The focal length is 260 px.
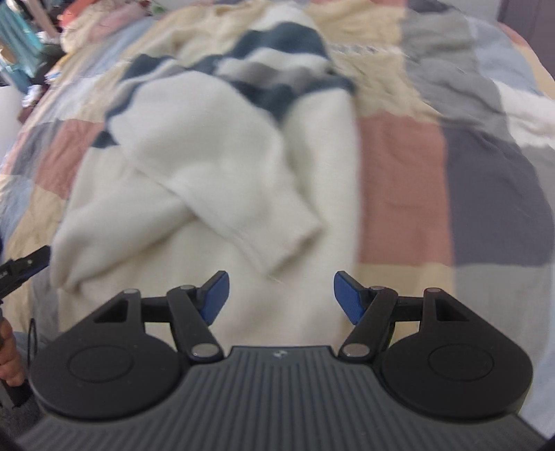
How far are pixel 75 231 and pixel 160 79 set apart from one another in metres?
0.230

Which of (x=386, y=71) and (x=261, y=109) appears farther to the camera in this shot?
(x=386, y=71)

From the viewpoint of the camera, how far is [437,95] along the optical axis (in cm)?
28.7

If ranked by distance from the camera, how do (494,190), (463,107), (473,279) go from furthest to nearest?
(463,107), (494,190), (473,279)

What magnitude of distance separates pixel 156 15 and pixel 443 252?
3.496 ft

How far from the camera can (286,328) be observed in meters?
0.200

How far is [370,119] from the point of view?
289mm

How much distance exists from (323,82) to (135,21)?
3.194ft

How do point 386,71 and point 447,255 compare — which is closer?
point 447,255

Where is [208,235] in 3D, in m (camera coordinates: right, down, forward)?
(-0.072, 0.021, 0.246)

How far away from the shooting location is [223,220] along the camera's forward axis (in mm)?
232

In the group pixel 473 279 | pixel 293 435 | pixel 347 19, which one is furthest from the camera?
pixel 347 19

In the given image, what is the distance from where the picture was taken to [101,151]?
347 mm

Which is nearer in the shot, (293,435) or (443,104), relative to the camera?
(293,435)

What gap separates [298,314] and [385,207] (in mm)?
133

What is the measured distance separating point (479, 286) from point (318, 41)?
0.347 meters

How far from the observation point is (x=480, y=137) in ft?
0.829

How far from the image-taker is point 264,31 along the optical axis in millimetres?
340

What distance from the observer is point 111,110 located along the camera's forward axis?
33.8 cm

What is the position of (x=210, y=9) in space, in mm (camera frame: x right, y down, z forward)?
(-207, -588, 552)

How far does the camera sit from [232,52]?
341mm

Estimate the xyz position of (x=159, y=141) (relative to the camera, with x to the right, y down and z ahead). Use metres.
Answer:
(-0.146, -0.086, 0.274)

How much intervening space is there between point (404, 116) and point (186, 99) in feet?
0.875
